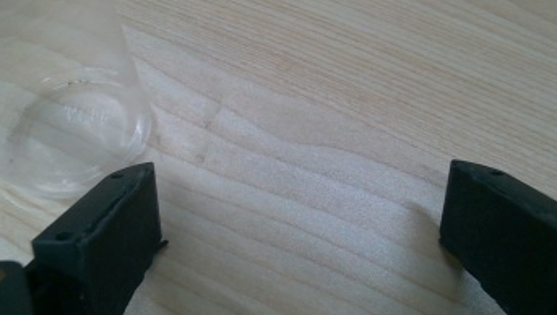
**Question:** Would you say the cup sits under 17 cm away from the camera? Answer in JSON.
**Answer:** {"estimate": true}

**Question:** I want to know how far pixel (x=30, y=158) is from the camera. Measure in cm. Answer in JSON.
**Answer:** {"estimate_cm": 11.1}

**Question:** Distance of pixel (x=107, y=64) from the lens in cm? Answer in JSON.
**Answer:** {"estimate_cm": 13.1}

